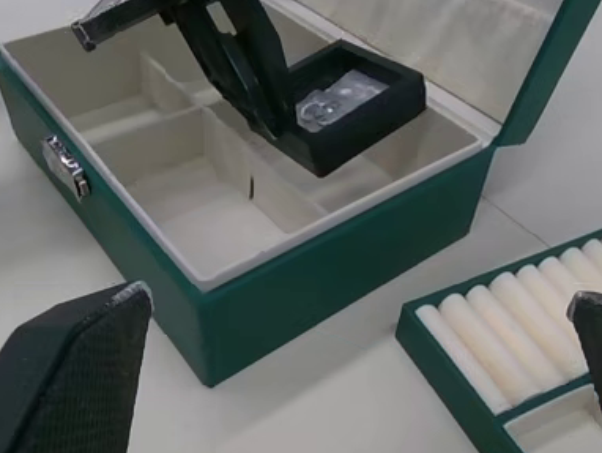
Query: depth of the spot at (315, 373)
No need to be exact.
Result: I'd say 27 centimetres.
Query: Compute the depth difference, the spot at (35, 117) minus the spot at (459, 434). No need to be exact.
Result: Close to 6 centimetres.
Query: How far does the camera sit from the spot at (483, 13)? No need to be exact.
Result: The camera is 31 centimetres from the spot at (483, 13).
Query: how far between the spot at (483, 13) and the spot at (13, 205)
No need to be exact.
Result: It comes to 27 centimetres.
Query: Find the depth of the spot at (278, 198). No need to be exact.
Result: Around 32 centimetres.
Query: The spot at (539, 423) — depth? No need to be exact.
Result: It's about 25 centimetres away.
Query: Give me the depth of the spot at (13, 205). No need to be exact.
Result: It's 34 centimetres away.
